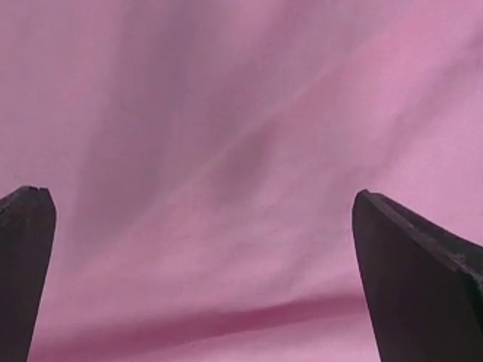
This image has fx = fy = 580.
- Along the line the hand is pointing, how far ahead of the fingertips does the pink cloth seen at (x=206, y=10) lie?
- 66 millimetres.
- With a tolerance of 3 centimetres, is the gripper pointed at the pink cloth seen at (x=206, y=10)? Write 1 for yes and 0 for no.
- 1
